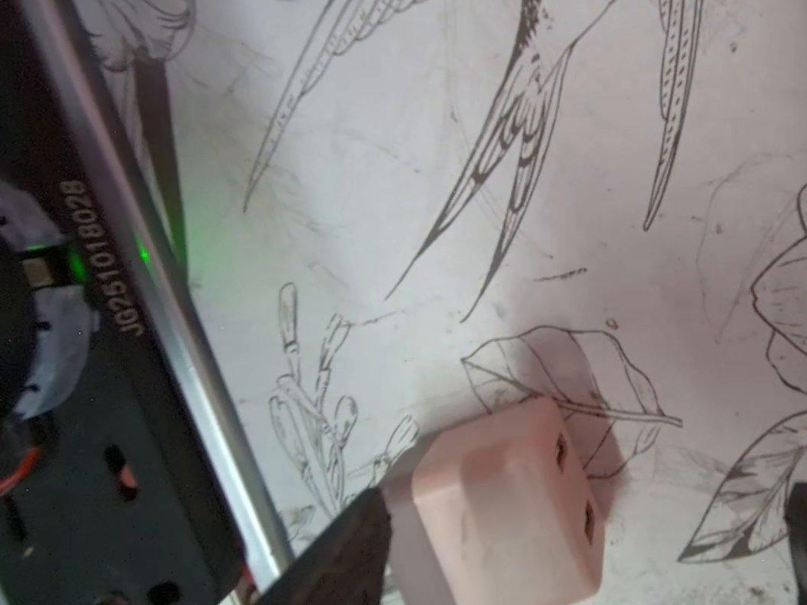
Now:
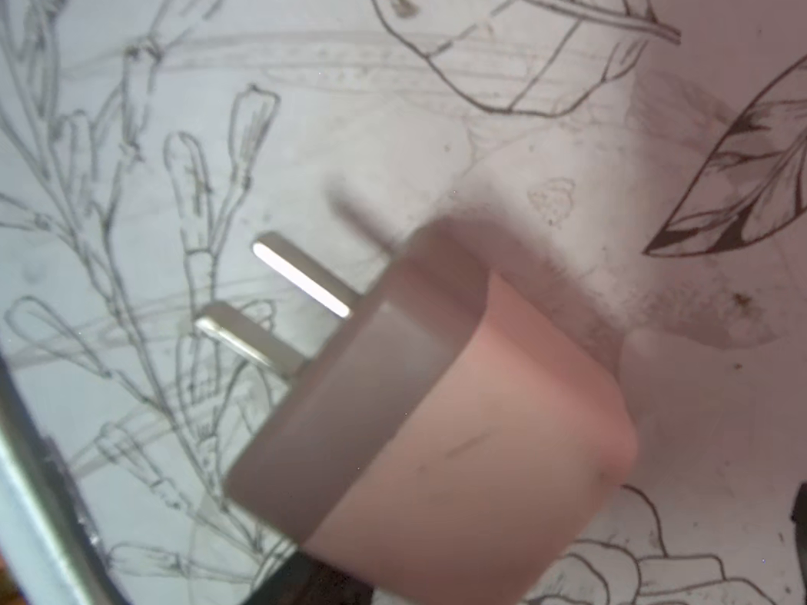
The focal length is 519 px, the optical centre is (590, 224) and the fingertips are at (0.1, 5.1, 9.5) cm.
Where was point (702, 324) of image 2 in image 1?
out of view
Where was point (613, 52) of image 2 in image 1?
[639, 436]
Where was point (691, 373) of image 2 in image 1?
out of view
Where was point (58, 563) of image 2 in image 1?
out of view
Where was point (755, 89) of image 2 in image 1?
[740, 449]
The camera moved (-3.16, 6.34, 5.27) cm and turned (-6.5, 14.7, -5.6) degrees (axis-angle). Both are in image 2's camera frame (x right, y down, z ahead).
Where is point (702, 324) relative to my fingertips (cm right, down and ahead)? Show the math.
In image 1: out of view, so can't triangulate
Estimated depth ≈ 10.1 cm
Right of the camera = (x − centre x) × depth / focal length = (702 − 590) × 10.1 / 519 = 2.2 cm
Down from the camera = (y − centre y) × depth / focal length = (324 − 224) × 10.1 / 519 = 1.9 cm
From the fingertips = (right, down, depth) − fingertips = (2.2, 1.9, 10.1) − (0.1, 5.1, 9.5) = (2.1, -3.2, 0.6) cm
Between the fingers? no
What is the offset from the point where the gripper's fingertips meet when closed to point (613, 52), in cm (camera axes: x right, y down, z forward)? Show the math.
In image 1: (639, 436)
Lens distortion: small, but non-square pixels can throw off triangulation
Estimated depth ≈ 8.9 cm
Right of the camera ≈ 0.4 cm
Down from the camera ≈ -2.7 cm
From the fingertips = (right, down, depth) − fingertips = (0.4, -2.7, 8.9) − (0.1, 5.1, 9.5) = (0.3, -7.8, -0.6) cm
Between the fingers? no
